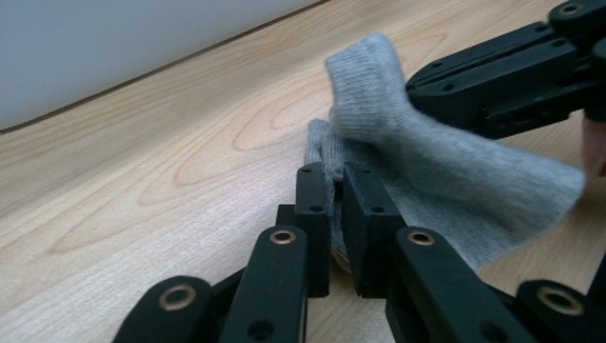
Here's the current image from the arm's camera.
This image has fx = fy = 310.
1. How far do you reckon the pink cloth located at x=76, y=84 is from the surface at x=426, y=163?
Not in the image.
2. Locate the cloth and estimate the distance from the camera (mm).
x=442, y=177, 84 mm
